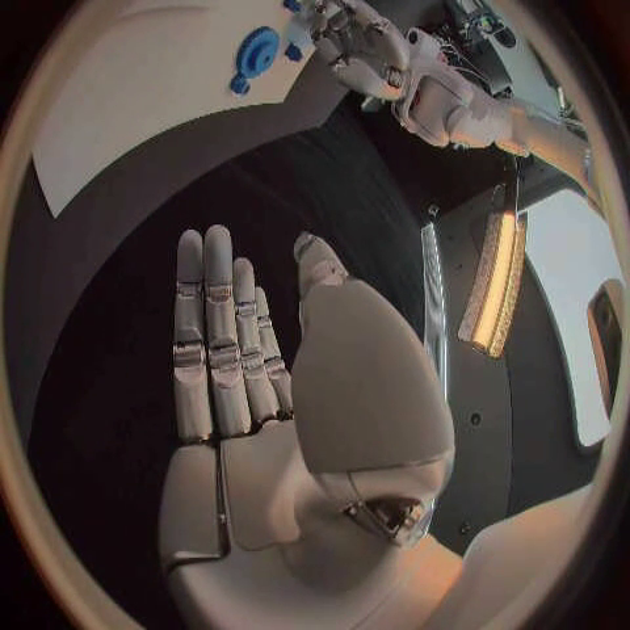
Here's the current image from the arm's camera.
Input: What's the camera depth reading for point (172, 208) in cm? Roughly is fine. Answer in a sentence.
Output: Looking through the camera, point (172, 208) is about 22 centimetres away.
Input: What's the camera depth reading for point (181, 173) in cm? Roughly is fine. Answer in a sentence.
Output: Looking through the camera, point (181, 173) is about 20 centimetres away.
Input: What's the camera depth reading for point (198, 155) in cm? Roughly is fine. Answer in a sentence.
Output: Looking through the camera, point (198, 155) is about 21 centimetres away.
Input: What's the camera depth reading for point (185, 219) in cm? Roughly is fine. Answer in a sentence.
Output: Looking through the camera, point (185, 219) is about 24 centimetres away.
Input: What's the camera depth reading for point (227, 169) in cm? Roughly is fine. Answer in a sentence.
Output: Looking through the camera, point (227, 169) is about 30 centimetres away.
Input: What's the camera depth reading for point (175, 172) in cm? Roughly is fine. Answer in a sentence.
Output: Looking through the camera, point (175, 172) is about 18 centimetres away.
